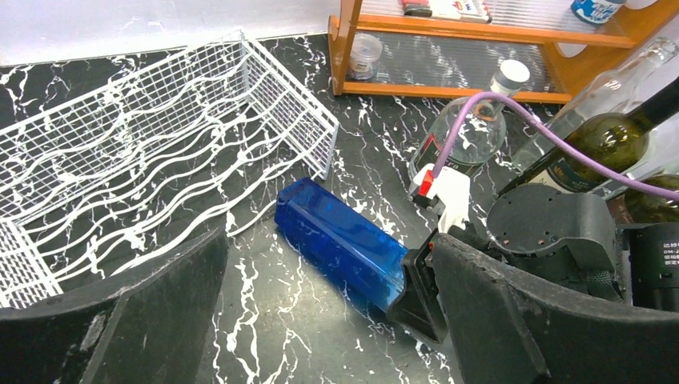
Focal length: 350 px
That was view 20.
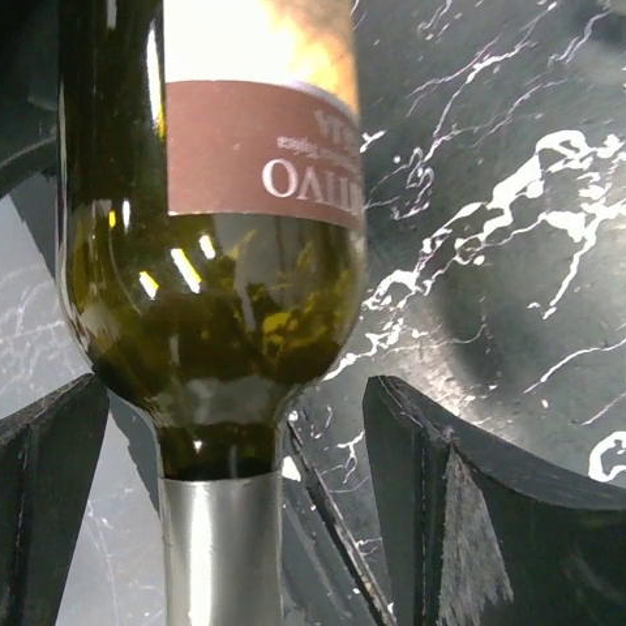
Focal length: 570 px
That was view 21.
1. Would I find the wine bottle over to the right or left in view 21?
Left.
